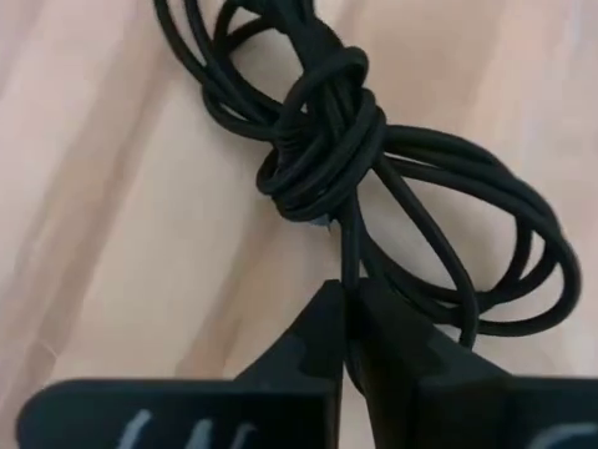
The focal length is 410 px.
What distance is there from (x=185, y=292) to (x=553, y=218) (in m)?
0.105

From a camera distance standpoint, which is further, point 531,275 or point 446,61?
point 446,61

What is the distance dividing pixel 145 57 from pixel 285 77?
4.5cm

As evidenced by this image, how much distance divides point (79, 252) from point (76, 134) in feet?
0.120

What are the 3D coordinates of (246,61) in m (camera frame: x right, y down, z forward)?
(-0.017, -0.052, 0.130)

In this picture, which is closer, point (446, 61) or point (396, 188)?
point (396, 188)

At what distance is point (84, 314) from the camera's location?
0.120 metres

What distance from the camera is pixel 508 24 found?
139 mm

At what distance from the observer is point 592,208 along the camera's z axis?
13.5 centimetres

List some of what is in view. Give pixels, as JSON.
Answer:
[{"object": "knotted black cable", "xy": [365, 162]}]

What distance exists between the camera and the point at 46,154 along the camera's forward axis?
0.404 feet

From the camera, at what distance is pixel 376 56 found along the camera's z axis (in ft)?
0.439

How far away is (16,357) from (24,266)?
2.7 centimetres

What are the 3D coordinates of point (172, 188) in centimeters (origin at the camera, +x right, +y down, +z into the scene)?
(-3.9, -1.1, 12.5)

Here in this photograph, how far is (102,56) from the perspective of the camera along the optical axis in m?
0.127

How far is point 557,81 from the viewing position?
138 millimetres

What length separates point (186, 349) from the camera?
4.79 inches
